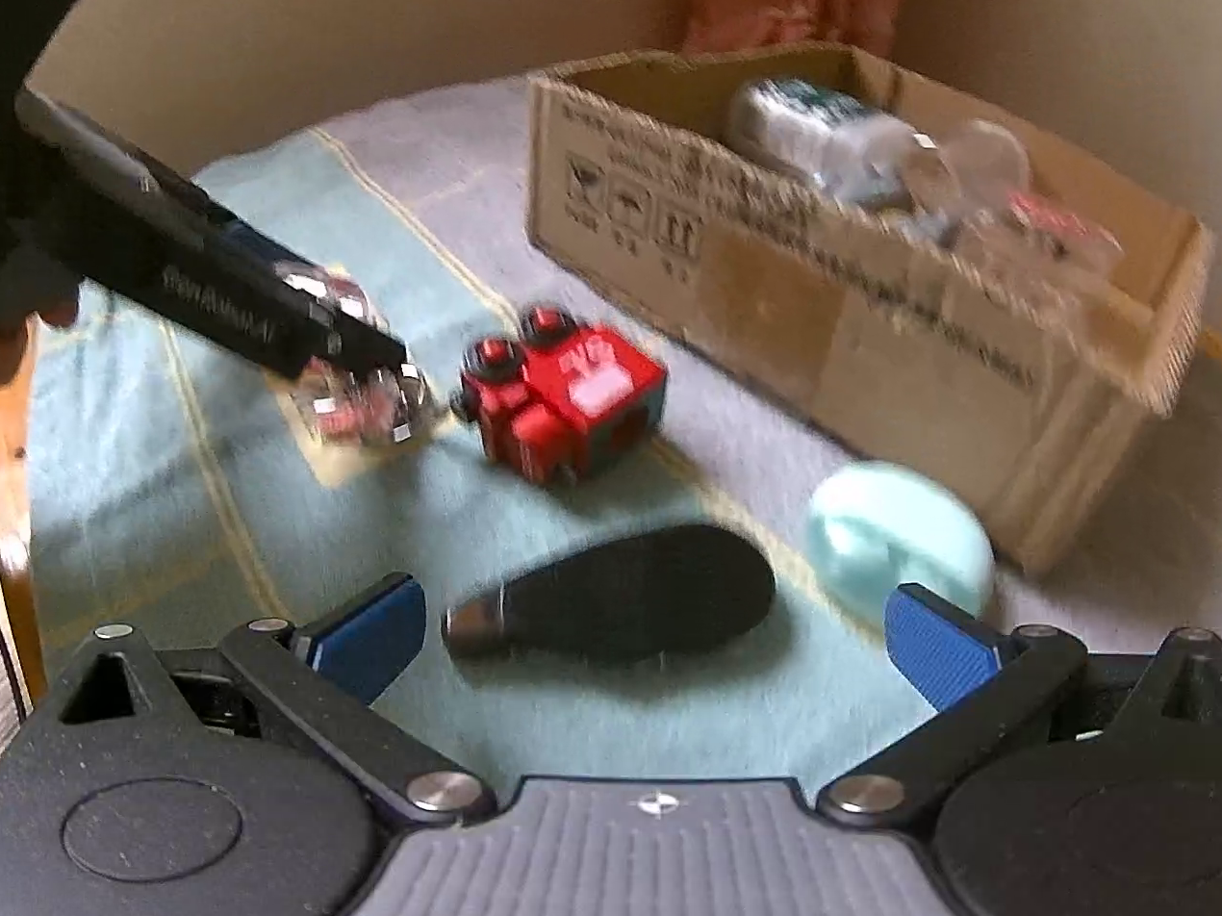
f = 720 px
Horizontal direction for moving the cardboard box @ (872, 333) to the red toy train? (left/right) Left.
Is the 100 mm opening of the gripper wide enough for the red toy train? Answer yes or no. Yes.
